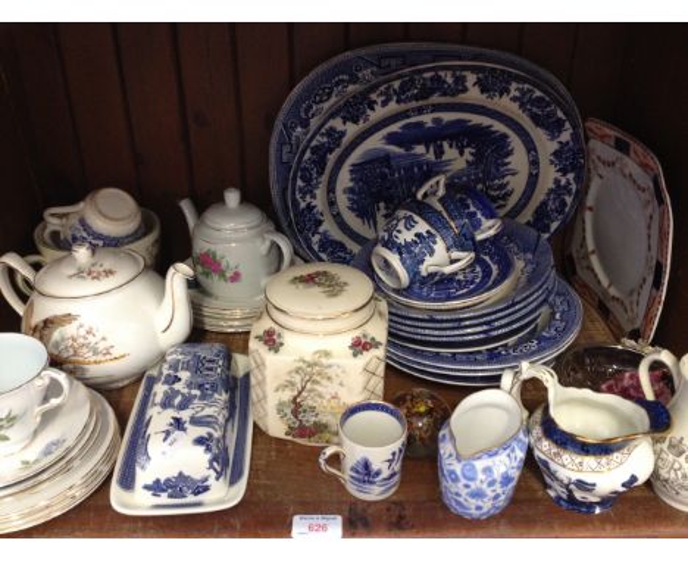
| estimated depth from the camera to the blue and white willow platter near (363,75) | 110.3 cm |
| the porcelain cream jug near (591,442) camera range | 85.4 cm |
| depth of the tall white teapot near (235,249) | 108.6 cm |
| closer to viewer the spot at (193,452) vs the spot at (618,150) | The spot at (193,452) |
